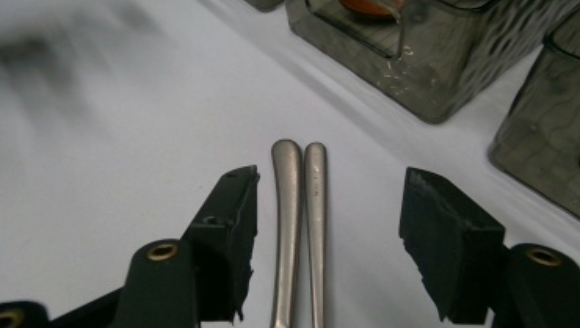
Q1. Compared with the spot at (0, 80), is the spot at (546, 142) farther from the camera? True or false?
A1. false

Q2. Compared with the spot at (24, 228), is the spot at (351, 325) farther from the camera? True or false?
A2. false

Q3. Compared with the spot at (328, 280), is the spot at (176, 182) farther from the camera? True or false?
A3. true

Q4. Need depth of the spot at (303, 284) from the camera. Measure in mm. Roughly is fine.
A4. 165 mm

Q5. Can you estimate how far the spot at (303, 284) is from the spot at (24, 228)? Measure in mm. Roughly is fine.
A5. 178 mm

